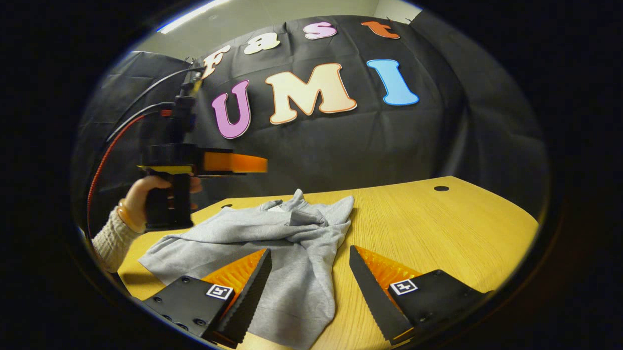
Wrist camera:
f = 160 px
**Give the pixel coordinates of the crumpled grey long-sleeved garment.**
[285, 245]

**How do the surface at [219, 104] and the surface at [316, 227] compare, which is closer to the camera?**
The surface at [316, 227].

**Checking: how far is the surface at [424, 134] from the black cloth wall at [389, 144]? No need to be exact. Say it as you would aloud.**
Eighteen centimetres.

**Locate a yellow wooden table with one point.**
[438, 230]

